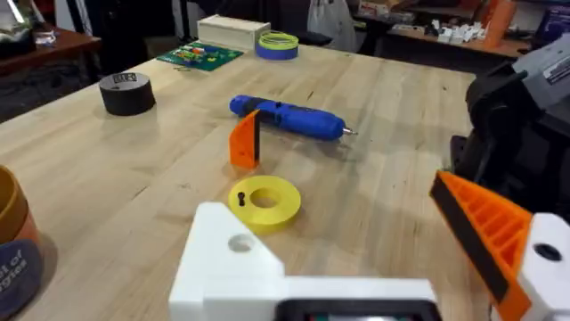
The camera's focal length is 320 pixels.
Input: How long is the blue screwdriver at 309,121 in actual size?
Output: Measured end to end, the blue screwdriver at 309,121 is approximately 8.9in.
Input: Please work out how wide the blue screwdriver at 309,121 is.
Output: A grasp on the blue screwdriver at 309,121 requires a jaw opening of about 1.8in.
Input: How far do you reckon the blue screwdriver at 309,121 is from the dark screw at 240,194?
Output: The real-world distance between the blue screwdriver at 309,121 and the dark screw at 240,194 is approximately 7.8in.
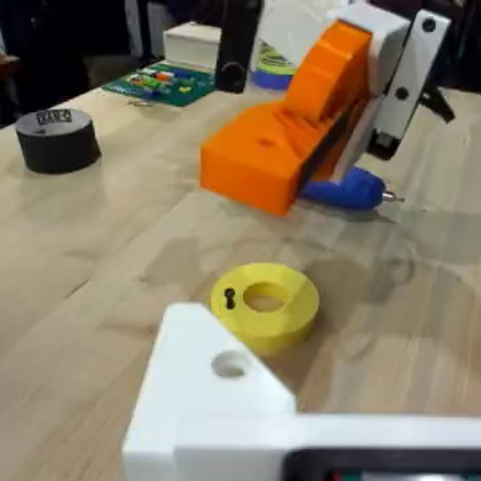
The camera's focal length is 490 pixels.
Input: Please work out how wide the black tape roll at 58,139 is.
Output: A grasp on the black tape roll at 58,139 requires a jaw opening of about 3.3in.
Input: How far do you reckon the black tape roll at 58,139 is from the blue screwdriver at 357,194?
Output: The real-world distance between the black tape roll at 58,139 and the blue screwdriver at 357,194 is approximately 13.6in.
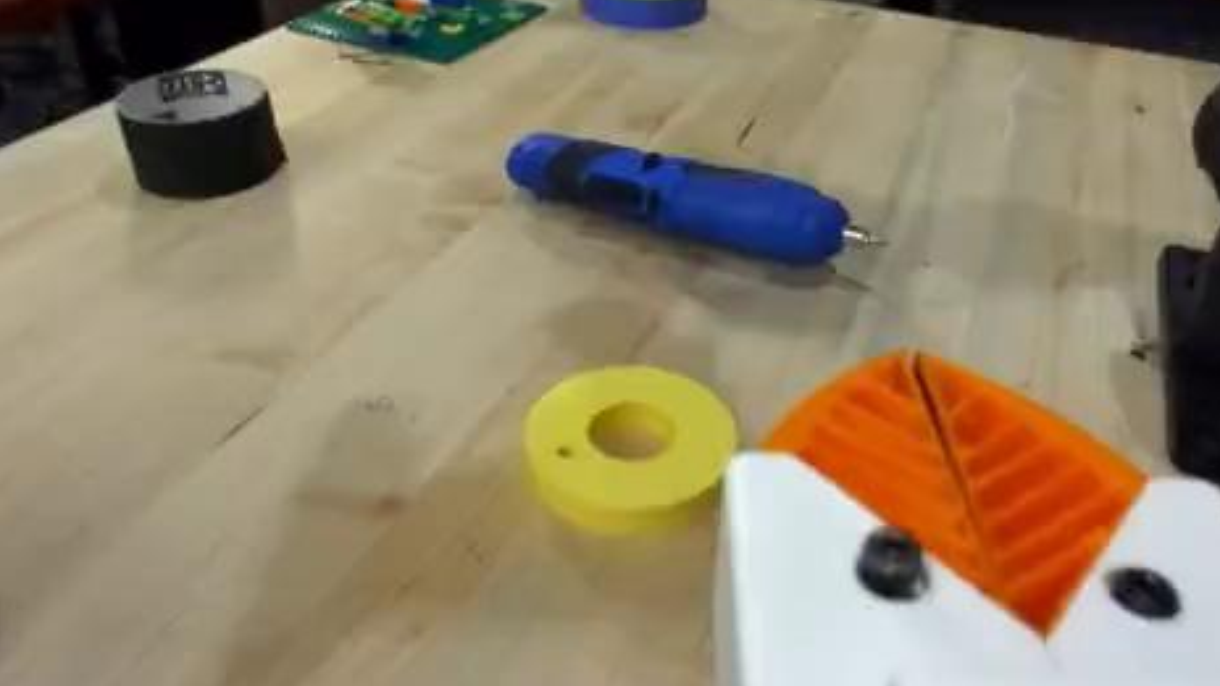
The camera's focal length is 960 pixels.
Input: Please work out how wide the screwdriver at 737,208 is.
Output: A grasp on the screwdriver at 737,208 requires a jaw opening of about 1.7in.
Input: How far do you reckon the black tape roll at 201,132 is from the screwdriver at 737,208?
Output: The real-world distance between the black tape roll at 201,132 and the screwdriver at 737,208 is approximately 12.4in.
